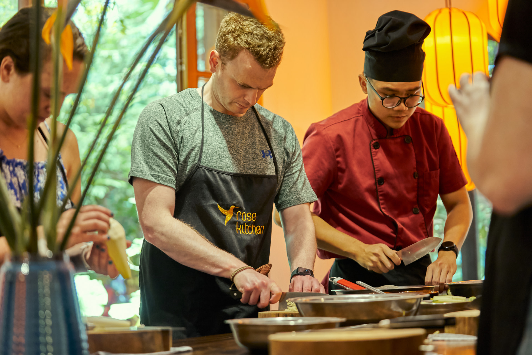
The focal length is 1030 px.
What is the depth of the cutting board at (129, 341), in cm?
212.8
